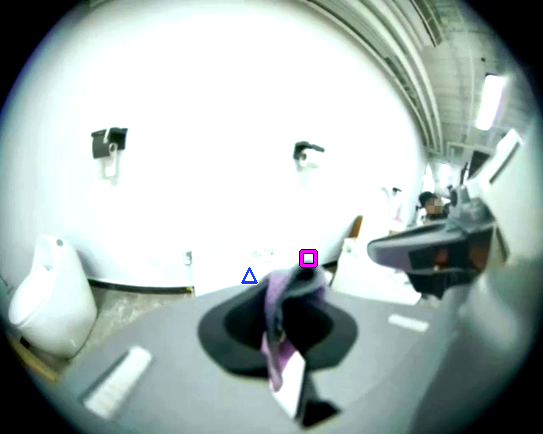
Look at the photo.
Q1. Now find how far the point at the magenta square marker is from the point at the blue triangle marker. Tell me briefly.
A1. Roughly 748mm.

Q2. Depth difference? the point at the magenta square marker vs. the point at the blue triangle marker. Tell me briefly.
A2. The point at the magenta square marker is 597mm farther back.

